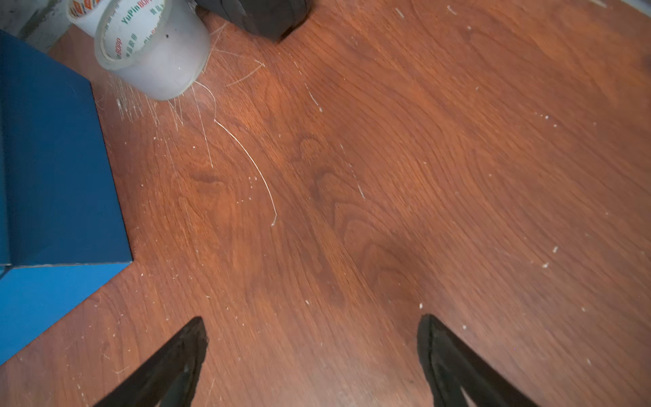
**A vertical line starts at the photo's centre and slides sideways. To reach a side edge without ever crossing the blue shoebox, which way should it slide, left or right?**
right

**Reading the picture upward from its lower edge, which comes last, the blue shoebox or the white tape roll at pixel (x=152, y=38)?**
the white tape roll

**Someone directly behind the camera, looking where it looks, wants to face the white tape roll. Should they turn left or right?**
left

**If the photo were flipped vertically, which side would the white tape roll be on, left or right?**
left

